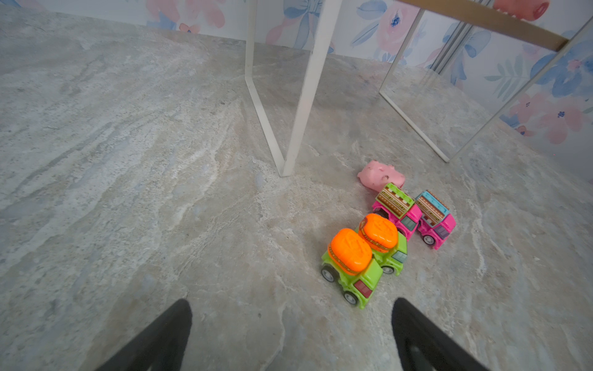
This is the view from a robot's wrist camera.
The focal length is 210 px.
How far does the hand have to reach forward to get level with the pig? 15.4 cm
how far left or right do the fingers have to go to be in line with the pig 10.2 cm to the right
